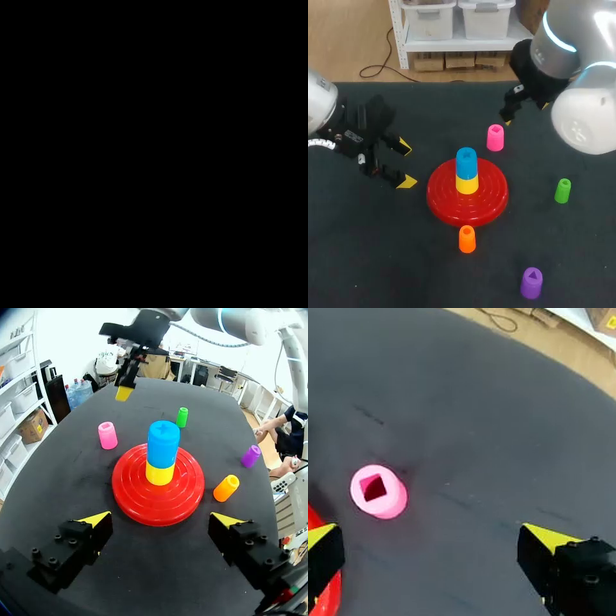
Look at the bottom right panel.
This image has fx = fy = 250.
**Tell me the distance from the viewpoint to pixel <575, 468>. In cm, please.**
Approx. 24.2cm

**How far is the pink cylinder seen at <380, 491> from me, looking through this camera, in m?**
Approx. 0.180m

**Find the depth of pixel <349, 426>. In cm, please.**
Approx. 23.0cm

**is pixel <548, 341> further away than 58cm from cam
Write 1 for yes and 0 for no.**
1

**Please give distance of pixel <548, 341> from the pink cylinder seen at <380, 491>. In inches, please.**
Approx. 53.3in

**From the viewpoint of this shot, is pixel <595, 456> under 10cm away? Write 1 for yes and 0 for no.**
0

